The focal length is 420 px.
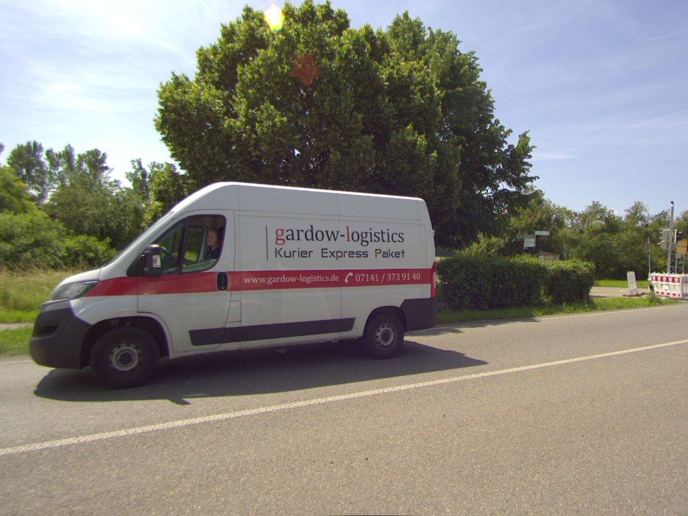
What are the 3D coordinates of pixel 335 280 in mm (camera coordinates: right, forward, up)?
(-121, 6056, -308)

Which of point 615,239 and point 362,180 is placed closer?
point 362,180

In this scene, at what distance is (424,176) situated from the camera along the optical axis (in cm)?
1288

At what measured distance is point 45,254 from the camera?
1703 centimetres

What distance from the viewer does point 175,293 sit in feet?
17.0

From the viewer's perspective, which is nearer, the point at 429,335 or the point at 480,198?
the point at 429,335

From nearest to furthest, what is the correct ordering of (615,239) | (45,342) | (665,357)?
(665,357) → (45,342) → (615,239)

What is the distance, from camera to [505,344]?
740 cm

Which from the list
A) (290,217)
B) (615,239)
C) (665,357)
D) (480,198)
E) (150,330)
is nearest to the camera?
(150,330)

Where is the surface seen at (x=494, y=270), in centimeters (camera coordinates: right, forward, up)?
(470, 1295, -37)

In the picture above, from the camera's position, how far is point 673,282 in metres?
20.4

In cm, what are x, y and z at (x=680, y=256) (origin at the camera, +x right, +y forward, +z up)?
(3411, 4067, 13)

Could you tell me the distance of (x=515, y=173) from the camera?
22.5 meters

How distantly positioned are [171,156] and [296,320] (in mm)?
8294

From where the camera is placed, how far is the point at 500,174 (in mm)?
21528

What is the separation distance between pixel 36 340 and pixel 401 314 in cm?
593

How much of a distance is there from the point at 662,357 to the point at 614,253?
32.9 metres

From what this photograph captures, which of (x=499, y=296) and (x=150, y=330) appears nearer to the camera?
(x=150, y=330)

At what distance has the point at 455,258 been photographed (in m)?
7.08

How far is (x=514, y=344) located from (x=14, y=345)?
816cm

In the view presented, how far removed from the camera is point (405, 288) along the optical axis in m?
6.60

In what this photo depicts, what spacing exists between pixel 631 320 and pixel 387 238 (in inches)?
313

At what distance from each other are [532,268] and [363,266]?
950 centimetres
